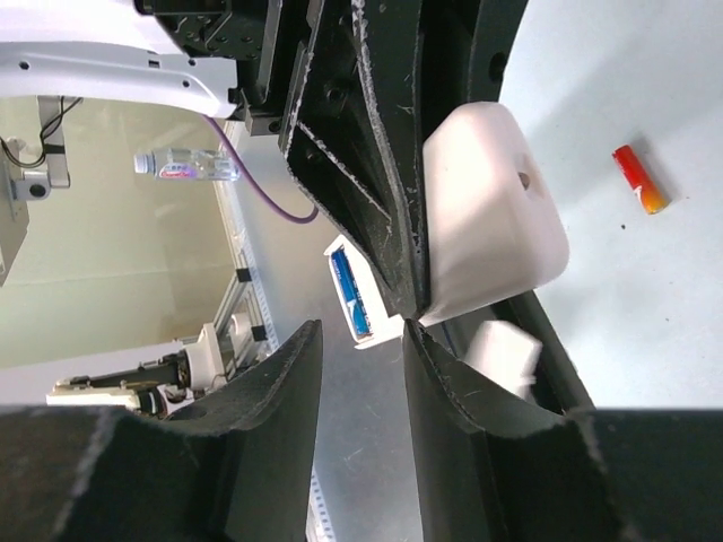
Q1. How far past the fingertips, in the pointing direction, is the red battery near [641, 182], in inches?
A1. 4.6

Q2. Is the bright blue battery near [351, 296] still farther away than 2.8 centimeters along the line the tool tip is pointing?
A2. Yes

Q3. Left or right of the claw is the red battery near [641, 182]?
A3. right

